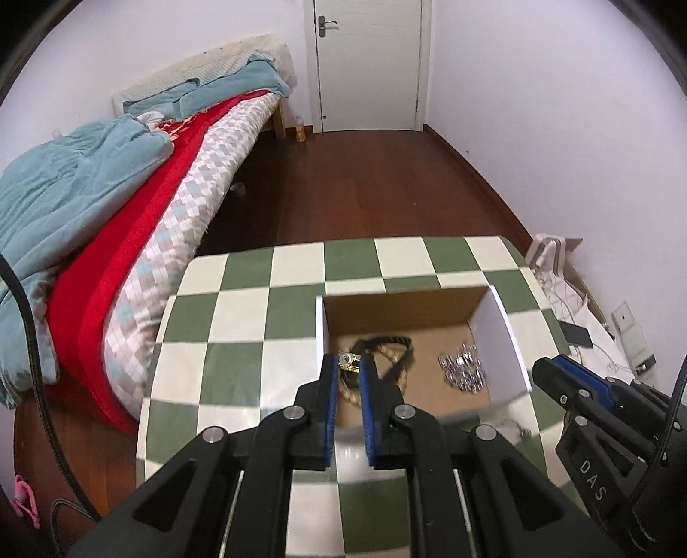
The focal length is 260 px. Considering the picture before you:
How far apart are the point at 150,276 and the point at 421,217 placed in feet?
3.602

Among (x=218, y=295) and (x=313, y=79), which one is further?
(x=313, y=79)

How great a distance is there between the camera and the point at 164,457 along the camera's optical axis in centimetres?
20.1

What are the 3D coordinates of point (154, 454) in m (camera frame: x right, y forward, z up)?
(-0.222, 0.201, -0.189)

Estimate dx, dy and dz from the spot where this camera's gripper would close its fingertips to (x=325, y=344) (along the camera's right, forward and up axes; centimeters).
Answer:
(-1.8, 10.7, -1.3)

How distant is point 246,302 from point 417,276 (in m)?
0.234

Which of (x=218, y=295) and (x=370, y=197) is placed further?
(x=370, y=197)

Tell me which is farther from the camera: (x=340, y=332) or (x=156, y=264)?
(x=156, y=264)

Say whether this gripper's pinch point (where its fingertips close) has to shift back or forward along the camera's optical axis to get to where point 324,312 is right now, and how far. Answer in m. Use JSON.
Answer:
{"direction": "forward", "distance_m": 0.127}

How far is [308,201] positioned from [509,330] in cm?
120.0

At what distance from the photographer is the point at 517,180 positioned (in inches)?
38.67

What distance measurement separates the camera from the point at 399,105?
1.768 m

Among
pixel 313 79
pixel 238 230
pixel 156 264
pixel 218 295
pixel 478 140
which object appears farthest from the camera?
pixel 313 79

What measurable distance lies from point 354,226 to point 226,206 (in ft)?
2.366

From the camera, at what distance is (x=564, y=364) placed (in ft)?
0.403

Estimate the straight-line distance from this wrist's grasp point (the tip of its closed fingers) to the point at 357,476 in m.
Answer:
0.160

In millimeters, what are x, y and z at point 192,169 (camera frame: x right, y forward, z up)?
(-419, 575, 335)

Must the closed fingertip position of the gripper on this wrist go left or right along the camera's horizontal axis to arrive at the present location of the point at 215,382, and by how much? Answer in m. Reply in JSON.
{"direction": "left", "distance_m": 0.150}

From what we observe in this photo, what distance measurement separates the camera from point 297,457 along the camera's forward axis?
60mm

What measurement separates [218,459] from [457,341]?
290mm

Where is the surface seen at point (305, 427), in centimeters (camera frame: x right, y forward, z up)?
(-1.2, 7.0, -4.0)

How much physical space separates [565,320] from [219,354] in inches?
33.31

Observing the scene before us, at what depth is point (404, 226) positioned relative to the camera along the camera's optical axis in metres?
1.119

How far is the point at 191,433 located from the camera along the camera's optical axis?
225mm

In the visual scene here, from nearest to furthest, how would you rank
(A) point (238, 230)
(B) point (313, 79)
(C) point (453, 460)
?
(C) point (453, 460)
(A) point (238, 230)
(B) point (313, 79)

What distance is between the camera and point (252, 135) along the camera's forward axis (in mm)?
900

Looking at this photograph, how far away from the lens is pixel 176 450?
21.0cm
